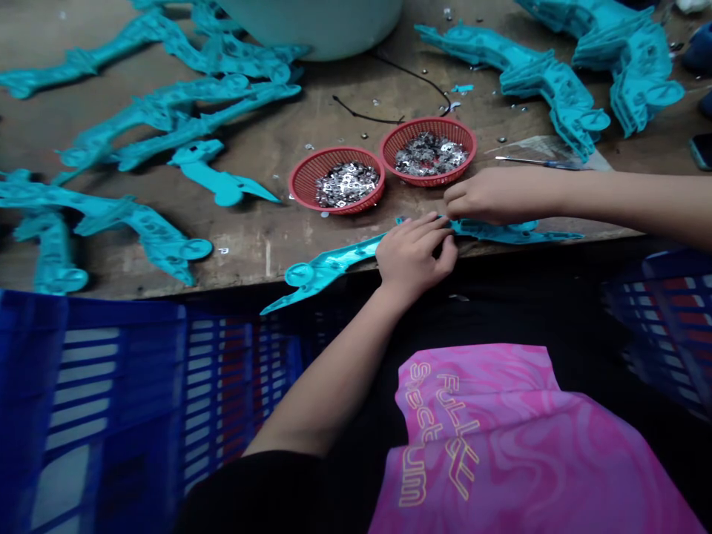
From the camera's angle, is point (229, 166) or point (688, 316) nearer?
point (688, 316)

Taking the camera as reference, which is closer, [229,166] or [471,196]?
[471,196]

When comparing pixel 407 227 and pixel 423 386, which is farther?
pixel 407 227

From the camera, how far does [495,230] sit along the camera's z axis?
0.287m

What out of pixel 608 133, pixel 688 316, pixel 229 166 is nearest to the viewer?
pixel 688 316

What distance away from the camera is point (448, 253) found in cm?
27.3

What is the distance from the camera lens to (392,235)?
0.308m

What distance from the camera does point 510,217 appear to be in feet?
0.673

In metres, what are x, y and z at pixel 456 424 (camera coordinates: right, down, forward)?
(0.083, 0.181, 0.192)

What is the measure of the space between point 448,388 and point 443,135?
1.454ft

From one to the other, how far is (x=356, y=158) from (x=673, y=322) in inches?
22.31

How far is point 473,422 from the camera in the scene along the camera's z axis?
0.598ft

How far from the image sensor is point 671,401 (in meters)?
0.226

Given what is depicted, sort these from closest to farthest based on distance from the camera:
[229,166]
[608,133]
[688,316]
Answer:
[688,316] → [608,133] → [229,166]

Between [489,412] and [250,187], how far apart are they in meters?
0.497

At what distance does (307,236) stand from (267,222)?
0.258 ft

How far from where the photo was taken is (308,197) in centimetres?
41.9

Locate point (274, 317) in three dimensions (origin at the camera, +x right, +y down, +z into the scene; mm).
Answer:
(-180, 161, 695)

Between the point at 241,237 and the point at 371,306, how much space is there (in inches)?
10.76

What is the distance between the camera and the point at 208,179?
490mm

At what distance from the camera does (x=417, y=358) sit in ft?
0.897

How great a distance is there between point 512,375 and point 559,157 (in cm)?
40.0

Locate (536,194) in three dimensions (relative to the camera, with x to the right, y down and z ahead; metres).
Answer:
(0.159, -0.090, 0.178)
